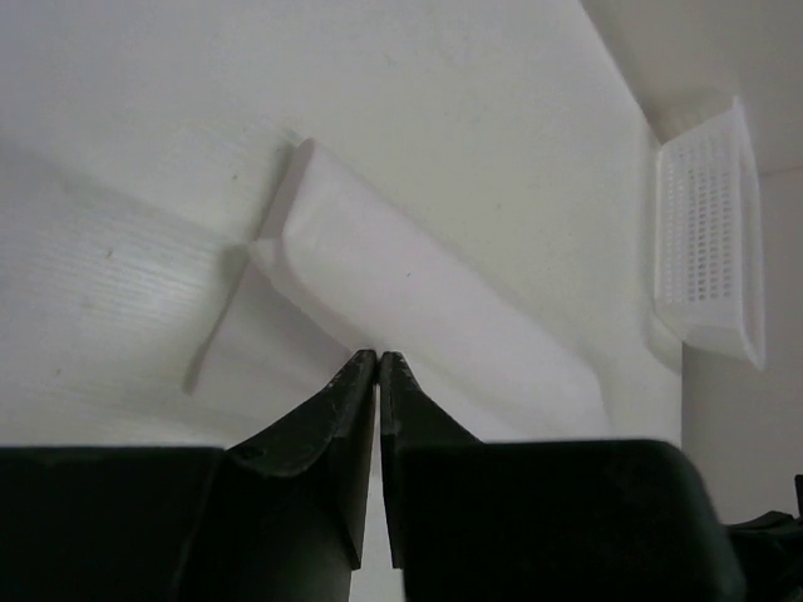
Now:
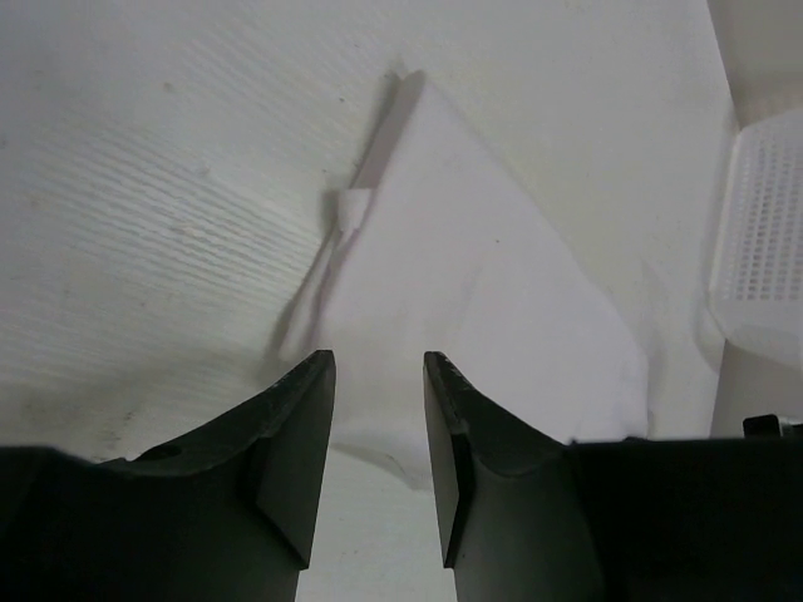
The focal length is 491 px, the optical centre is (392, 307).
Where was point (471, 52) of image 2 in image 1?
[359, 118]
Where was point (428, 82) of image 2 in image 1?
[317, 147]
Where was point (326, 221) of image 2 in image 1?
[230, 280]
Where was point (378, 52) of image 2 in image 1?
[265, 131]
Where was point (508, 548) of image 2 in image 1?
on the gripper
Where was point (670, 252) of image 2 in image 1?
[603, 266]
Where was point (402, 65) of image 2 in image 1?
[295, 136]
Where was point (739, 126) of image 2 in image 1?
[659, 142]
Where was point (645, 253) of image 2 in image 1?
[575, 271]
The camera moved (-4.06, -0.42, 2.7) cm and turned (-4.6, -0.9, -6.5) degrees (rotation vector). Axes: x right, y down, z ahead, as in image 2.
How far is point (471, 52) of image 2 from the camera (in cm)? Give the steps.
Same point in image 1: (359, 118)
Lens distortion: small
With the camera's turn undone = (359, 118) rotated by (4.6, 0.9, 6.5) degrees = (390, 69)
Disparity in x = 390 − 471 = -81 px
Pixels from centre = 390 − 392 = -2 px
Depth = (focal length × move right − pixels from centre × move ahead) ÷ disparity = (491 × (-4.06) − (-2) × 2.7) ÷ (-81) = (-1993.46 − (-5.4)) ÷ (-81) = -1988.06 ÷ (-81) = 24.5 cm
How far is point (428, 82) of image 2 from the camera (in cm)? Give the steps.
Same point in image 1: (317, 147)
Lens distortion: small
With the camera's turn undone = (317, 147) rotated by (4.6, 0.9, 6.5) degrees = (344, 95)
Disparity in x = 344 − 428 = -84 px
Pixels from centre = 344 − 392 = -48 px
Depth = (focal length × move right − pixels from centre × move ahead) ÷ disparity = (491 × (-4.06) − (-48) × 2.7) ÷ (-84) = (-1993.46 − (-129.6)) ÷ (-84) = -1863.86 ÷ (-84) = 22.2 cm
